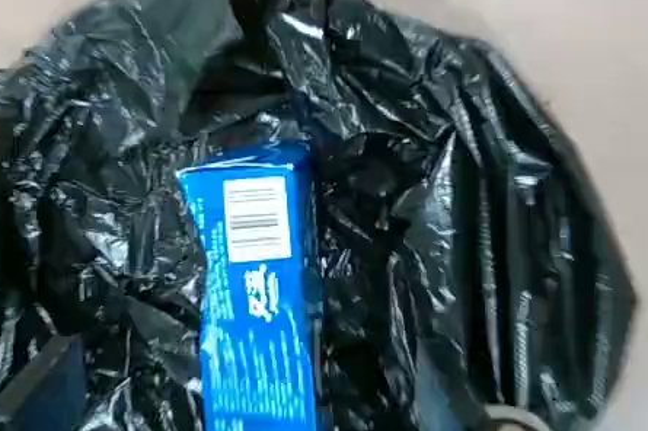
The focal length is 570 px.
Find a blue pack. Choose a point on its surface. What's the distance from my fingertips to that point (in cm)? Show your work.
Where the fingertips would meet: at (253, 347), depth: about 15.6 cm
Blue pack: at (249, 198), depth: about 23.6 cm
Ahead = object depth - fingertip depth = 23.6 - 15.6 = 8.0 cm
Right of the fingertips: about -0.6 cm
Down from the fingertips: about -3.6 cm
Distance = sqrt(ahead^2 + right^2 + down^2) = sqrt(8.0^2 + (-0.6)^2 + (-3.6)^2) = 8.8 cm
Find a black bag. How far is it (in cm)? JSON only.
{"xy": [473, 265], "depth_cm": 23.3}
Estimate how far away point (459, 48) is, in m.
0.233
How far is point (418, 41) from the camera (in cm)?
23.6
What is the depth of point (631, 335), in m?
0.256
